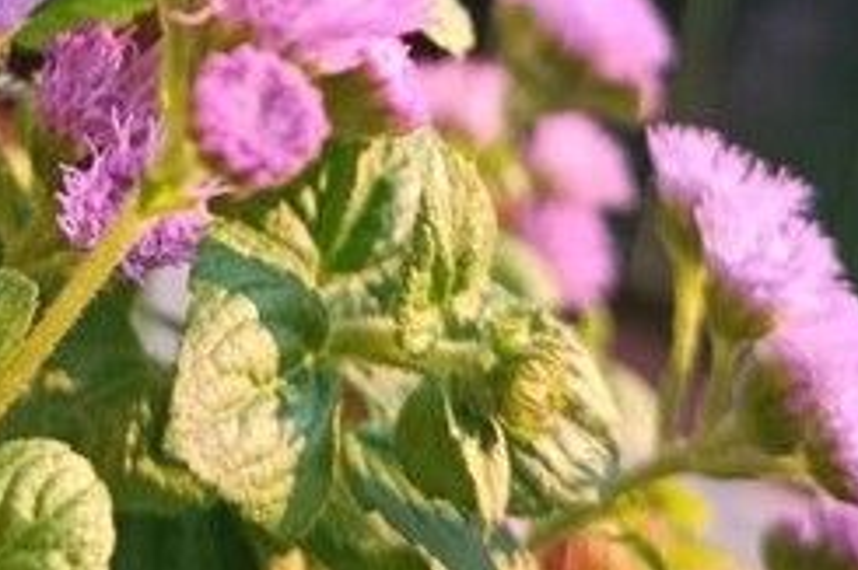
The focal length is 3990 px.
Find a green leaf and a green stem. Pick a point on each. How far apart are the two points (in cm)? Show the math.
Green leaf: pixel (257, 386), depth ≈ 23.5 cm
Green stem: pixel (40, 340), depth ≈ 22.8 cm
Gap across the image ≈ 1.3 cm
Depth gap = 23.5 − 22.8 = 0.7 cm
Total distance = √(gap across the image² + depth gap²) = √(1.3² + 0.7²) = 1.5 cm
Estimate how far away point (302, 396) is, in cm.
23.7
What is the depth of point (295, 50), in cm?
21.8
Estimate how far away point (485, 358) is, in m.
0.245
